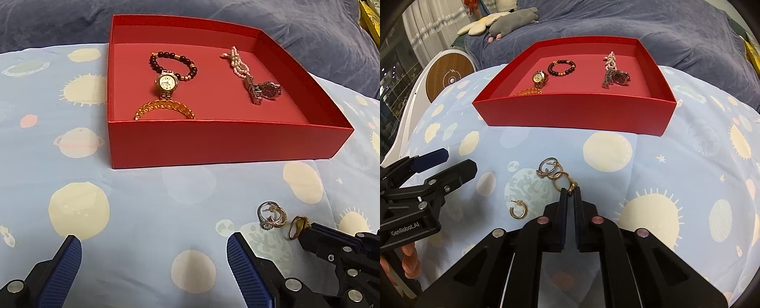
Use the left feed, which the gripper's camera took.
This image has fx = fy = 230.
What's the distance to the spot at (345, 232) from the camera position?
a. 18.3 centimetres b. 10.7 centimetres
Answer:
a.
camera to the gold watch at (167, 82) distance pls
a. 7.6 centimetres b. 13.4 centimetres c. 23.6 centimetres
Answer:
c.
Which of the two, the red box at (227, 147) or the spot at (18, 290), is further from the camera?
a. the spot at (18, 290) b. the red box at (227, 147)
Answer:
b.
